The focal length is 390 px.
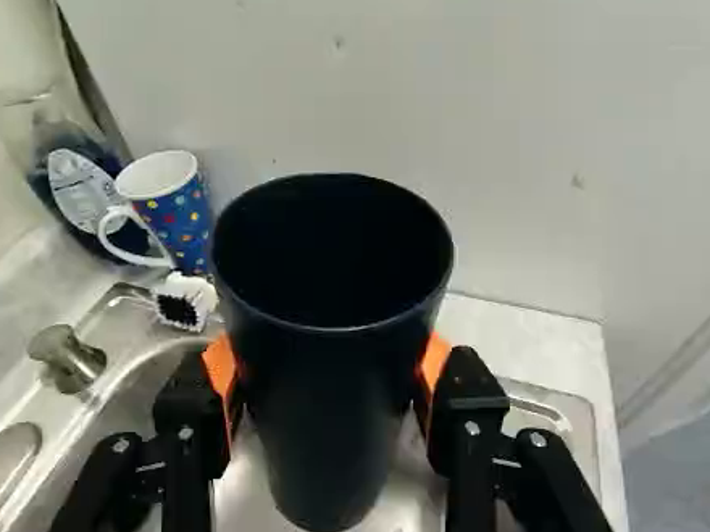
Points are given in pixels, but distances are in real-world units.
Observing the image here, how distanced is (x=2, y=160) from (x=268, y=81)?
0.977 feet

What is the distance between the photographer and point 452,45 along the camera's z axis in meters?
0.283

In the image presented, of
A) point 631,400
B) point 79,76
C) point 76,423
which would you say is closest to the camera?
point 76,423

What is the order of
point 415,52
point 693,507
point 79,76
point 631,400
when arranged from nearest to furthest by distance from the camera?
1. point 415,52
2. point 79,76
3. point 631,400
4. point 693,507

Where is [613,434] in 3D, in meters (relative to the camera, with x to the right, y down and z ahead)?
(0.222, 0.145, 0.349)

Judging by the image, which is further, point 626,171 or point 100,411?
point 100,411

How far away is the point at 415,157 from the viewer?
0.353 meters

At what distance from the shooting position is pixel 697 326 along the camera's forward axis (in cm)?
39.3

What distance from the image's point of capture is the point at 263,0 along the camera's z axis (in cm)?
29.6

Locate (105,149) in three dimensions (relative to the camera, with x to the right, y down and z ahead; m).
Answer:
(-0.275, -0.129, 0.403)

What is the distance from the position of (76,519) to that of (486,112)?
1.096 ft

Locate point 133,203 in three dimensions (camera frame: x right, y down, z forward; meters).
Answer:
(-0.227, -0.064, 0.378)

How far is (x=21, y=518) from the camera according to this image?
0.306m

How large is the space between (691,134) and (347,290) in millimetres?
279

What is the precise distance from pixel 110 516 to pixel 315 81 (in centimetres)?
32.5

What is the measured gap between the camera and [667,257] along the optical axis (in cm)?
35.1

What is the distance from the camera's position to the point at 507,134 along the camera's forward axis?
0.318 m

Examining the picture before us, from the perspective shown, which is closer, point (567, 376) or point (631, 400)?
point (567, 376)

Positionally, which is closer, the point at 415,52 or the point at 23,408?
the point at 415,52

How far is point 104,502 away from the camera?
98 mm

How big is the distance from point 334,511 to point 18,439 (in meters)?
0.369

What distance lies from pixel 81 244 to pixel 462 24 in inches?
18.45

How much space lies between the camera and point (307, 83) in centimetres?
33.3
